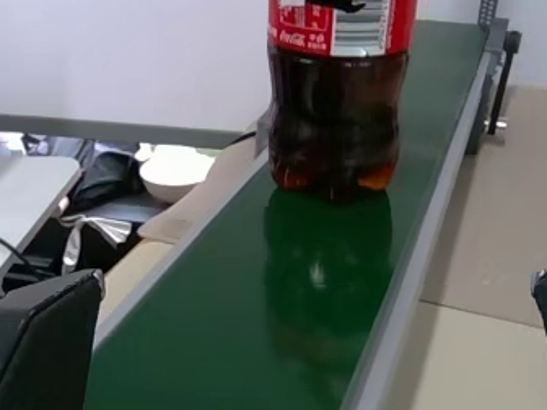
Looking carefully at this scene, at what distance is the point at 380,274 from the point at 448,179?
0.087 metres

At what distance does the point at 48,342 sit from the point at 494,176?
1.465 feet

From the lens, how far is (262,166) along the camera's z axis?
0.346 m

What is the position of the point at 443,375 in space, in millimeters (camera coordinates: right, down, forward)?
(80, 81, 299)

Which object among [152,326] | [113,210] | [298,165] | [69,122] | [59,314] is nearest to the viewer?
[59,314]

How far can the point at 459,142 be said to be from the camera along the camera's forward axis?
1.187ft

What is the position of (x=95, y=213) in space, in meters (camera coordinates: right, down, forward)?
(-0.253, 0.013, 0.913)

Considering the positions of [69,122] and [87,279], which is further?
[69,122]

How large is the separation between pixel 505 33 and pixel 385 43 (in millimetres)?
335

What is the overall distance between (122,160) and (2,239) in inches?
13.68

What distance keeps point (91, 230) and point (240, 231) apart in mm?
637

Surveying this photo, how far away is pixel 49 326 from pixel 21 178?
727 mm

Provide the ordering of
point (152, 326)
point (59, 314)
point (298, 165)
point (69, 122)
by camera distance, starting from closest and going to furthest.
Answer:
point (59, 314)
point (152, 326)
point (298, 165)
point (69, 122)

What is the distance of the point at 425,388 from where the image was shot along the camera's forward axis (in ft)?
0.955

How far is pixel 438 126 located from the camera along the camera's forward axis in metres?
0.395

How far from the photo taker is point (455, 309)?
342 mm

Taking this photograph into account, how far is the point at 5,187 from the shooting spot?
722 millimetres

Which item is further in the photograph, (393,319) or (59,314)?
(393,319)

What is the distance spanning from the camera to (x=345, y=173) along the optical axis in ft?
0.903

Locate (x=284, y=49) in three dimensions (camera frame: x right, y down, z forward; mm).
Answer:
(4, -61, 260)

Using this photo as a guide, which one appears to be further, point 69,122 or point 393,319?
point 69,122

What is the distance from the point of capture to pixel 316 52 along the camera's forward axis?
0.252 m

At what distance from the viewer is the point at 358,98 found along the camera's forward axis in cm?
26.2
